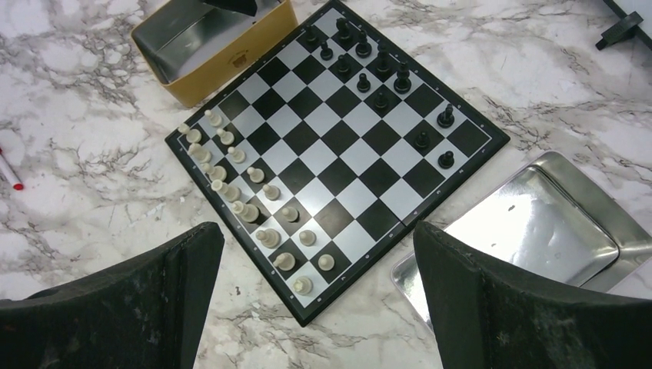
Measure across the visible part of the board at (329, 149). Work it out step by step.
Real size ≈ 28.2 cm
Endpoints: (233, 234), (424, 68)
Size in pixels = √((424 − 233)² + (234 − 68)²) = 253 px
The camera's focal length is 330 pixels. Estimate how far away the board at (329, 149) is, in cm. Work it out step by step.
Distance = focal length × real size / size in pixels = 330 × 28.2 / 253 = 36.8 cm
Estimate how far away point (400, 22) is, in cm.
41.8
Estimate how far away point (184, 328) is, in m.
0.110
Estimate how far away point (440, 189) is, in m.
0.337
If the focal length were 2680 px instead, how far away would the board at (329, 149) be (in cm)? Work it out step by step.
Distance = focal length × real size / size in pixels = 2680 × 28.2 / 253 = 298.7 cm
